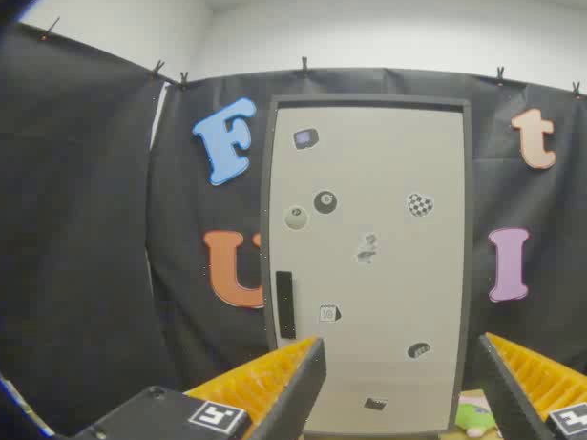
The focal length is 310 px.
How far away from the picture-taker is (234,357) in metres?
1.073

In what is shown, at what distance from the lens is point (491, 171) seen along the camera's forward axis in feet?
3.137

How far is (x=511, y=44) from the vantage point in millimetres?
1036

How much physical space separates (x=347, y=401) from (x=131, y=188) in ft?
3.608

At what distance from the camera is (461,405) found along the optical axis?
25.19 inches

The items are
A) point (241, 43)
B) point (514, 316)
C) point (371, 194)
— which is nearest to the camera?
point (371, 194)

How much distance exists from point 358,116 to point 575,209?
1.014 metres

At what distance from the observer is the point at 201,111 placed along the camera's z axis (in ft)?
4.106

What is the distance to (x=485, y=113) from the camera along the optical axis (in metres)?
0.977

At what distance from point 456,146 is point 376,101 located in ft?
0.617

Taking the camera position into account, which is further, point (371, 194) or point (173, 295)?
point (173, 295)

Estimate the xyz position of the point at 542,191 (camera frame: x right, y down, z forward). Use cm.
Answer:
(91.6, -13.8, 89.8)

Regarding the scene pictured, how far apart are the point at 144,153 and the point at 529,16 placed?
2.103 metres

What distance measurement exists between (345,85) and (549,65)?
1.030 meters

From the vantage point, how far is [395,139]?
21.44 inches

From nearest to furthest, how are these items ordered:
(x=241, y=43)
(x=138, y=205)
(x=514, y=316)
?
(x=514, y=316) → (x=138, y=205) → (x=241, y=43)

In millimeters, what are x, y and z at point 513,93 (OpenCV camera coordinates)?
(849, -632, 952)

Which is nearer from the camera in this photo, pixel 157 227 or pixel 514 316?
pixel 514 316

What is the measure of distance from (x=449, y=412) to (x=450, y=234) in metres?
0.469

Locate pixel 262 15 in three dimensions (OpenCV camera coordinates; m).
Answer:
(-0.333, -1.411, 1.542)

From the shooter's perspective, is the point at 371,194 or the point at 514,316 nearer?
the point at 371,194

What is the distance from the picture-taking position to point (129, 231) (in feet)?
3.600

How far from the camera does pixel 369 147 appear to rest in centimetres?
55.5
